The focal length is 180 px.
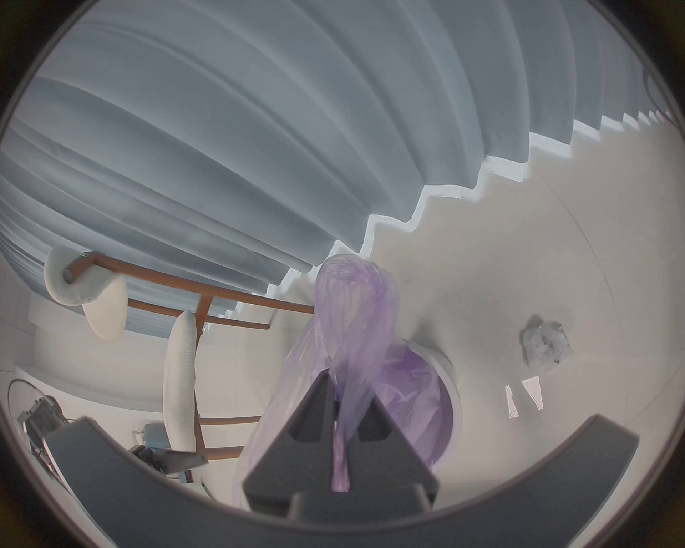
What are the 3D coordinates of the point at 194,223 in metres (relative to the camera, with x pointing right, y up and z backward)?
(-0.395, 0.142, -0.406)

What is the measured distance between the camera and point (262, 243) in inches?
21.29

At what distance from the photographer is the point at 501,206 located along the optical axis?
375mm

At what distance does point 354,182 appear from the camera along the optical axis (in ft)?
1.499

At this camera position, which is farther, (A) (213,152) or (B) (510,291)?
(B) (510,291)

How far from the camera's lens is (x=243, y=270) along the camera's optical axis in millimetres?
689

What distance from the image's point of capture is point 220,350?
3.870 ft

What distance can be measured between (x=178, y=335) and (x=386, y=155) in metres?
0.624

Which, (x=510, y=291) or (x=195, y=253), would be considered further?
(x=195, y=253)

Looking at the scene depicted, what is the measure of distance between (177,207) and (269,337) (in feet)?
2.216

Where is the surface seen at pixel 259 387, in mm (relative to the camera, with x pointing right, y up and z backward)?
(-407, -555, -782)

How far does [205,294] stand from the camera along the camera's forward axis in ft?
1.272

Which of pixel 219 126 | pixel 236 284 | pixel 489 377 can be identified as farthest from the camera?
pixel 236 284

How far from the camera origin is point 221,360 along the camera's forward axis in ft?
3.714

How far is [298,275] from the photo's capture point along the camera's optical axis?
81.3 centimetres

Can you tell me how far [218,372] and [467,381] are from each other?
1535 millimetres

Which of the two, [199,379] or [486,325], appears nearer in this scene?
[486,325]

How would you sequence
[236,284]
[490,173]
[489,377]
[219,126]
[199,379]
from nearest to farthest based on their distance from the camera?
[219,126], [489,377], [490,173], [236,284], [199,379]

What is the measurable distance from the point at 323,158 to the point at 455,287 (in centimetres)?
45.6

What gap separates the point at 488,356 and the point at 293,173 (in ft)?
1.992

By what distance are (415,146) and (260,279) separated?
0.736m

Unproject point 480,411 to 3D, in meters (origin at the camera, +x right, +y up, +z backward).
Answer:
(0.311, -0.301, -0.290)

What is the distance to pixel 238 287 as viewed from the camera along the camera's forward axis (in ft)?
2.589
